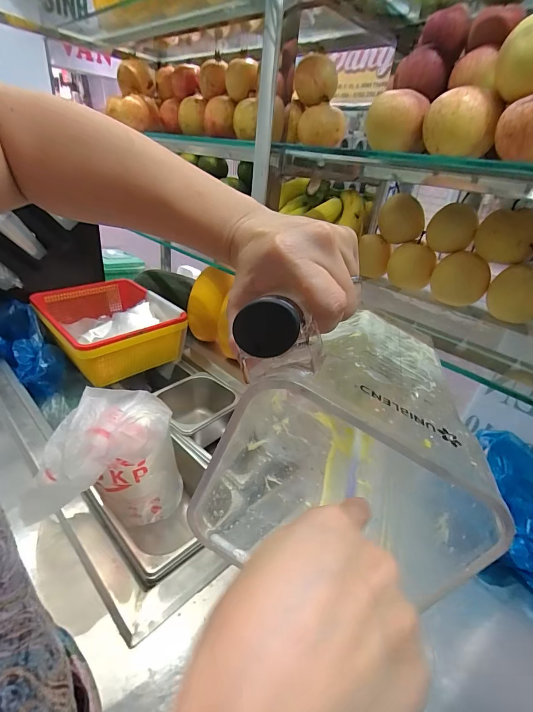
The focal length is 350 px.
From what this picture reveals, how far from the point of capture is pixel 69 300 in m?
1.009

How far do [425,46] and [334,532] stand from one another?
0.617 metres

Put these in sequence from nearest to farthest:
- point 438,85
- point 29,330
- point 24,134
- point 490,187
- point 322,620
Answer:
point 322,620 < point 24,134 < point 490,187 < point 438,85 < point 29,330

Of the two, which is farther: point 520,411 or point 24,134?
point 520,411

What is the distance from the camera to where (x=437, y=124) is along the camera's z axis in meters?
0.380

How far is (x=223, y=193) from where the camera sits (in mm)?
239

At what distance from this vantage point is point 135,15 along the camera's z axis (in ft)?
2.663

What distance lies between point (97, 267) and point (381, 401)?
105.5 cm

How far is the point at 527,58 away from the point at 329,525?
44.3 cm

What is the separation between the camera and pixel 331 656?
0.359 ft

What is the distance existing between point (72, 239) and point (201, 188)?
0.894 metres

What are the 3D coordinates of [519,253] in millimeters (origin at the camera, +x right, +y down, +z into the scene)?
(378, -153, 523)

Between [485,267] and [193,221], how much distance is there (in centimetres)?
52.0

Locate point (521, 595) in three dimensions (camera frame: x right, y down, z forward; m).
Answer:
(0.368, 0.345, 0.505)

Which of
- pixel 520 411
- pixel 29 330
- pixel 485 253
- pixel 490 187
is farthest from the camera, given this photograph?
pixel 29 330

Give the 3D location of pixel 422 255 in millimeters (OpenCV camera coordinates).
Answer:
(275, -177, 620)

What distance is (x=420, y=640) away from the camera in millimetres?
125

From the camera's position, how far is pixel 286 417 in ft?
1.132

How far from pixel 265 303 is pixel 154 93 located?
111.8 centimetres

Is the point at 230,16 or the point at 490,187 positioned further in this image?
the point at 230,16

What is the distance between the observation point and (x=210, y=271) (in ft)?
3.341

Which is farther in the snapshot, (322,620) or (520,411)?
(520,411)

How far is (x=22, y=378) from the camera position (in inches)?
32.42
